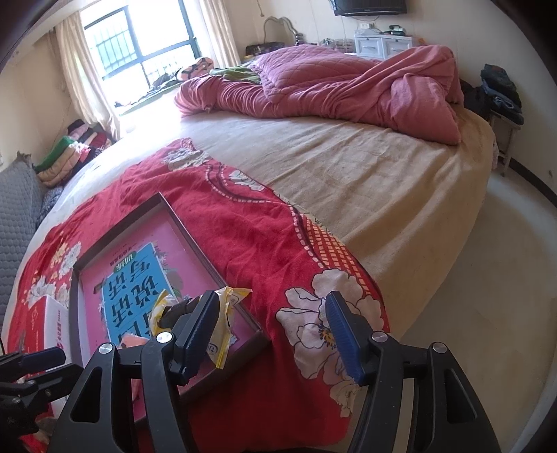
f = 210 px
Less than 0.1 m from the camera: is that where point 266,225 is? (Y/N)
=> N.
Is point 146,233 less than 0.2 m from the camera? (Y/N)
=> N.
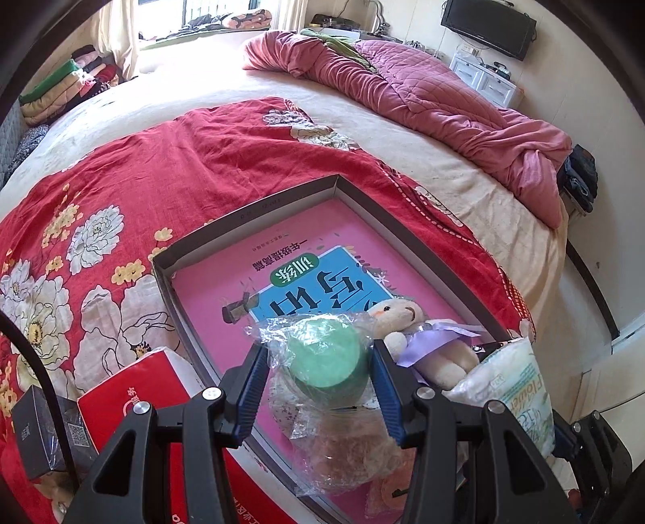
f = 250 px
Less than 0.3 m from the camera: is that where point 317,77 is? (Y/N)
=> N.
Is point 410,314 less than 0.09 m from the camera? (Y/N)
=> N.
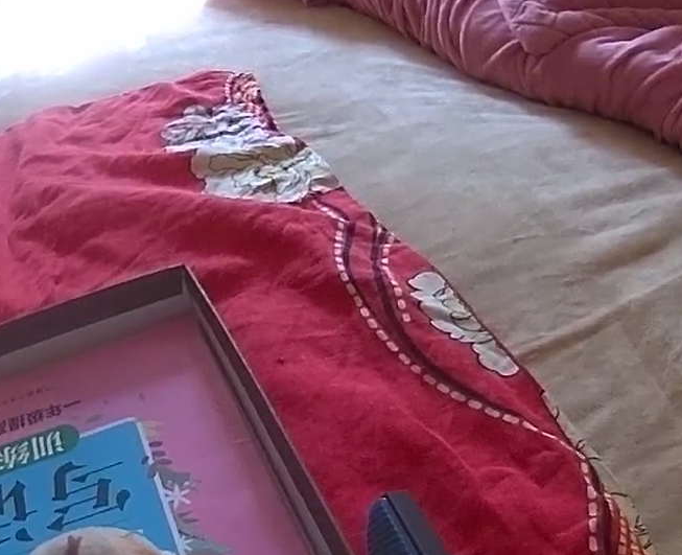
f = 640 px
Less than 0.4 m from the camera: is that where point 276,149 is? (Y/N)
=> N.
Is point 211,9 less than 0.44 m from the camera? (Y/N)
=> N.
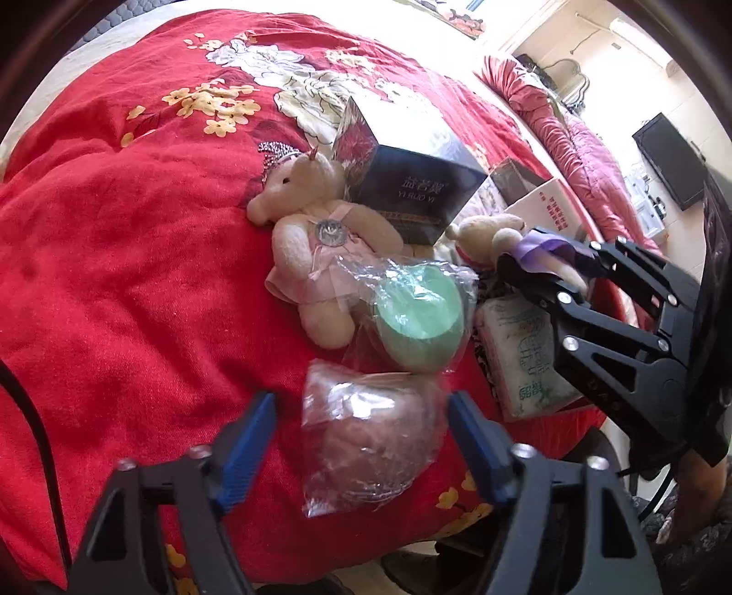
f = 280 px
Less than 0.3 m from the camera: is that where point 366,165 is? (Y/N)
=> Y.
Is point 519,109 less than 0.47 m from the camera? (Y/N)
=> N.
